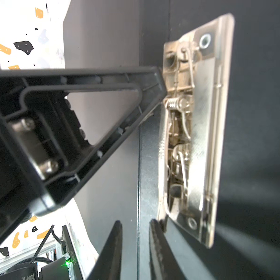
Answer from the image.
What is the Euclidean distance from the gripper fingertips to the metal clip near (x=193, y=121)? roughly 6.8 cm
